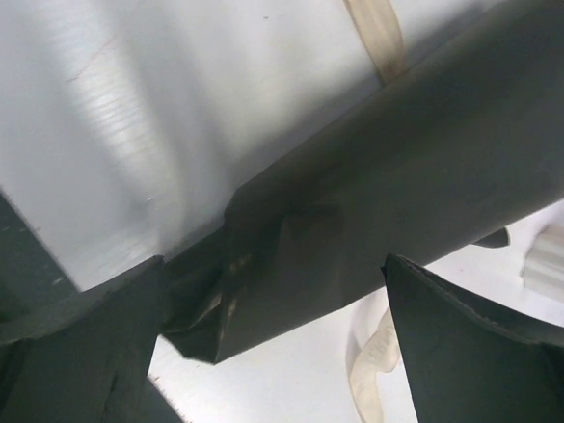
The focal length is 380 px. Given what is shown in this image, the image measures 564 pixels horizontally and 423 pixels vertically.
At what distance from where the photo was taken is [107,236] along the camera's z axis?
0.163 meters

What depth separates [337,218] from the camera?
0.169 metres

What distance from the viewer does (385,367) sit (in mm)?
317

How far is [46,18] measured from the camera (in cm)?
13.1

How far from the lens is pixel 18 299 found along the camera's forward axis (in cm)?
15.0

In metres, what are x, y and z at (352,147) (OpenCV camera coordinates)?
(0.032, -0.029, 0.174)

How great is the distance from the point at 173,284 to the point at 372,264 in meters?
0.098

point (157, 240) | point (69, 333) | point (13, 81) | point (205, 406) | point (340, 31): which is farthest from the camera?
point (205, 406)

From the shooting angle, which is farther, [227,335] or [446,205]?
[446,205]

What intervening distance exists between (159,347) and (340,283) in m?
0.100

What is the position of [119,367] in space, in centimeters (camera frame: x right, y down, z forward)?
(-4.5, 4.3, 10.2)

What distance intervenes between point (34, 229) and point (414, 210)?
0.553 ft

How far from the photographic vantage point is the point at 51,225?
5.90 inches

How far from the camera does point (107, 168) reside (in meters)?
0.156

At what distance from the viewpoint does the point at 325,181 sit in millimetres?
167

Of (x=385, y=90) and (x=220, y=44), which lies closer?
(x=220, y=44)

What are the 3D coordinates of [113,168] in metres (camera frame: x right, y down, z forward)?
(-0.071, -0.018, 0.157)

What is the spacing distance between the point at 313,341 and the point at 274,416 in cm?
6.0

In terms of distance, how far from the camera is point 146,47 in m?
0.151

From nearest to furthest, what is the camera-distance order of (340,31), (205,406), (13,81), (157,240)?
(13,81) → (157,240) → (340,31) → (205,406)

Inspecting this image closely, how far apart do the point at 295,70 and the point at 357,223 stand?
0.273ft

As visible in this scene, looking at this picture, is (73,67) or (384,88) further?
(384,88)
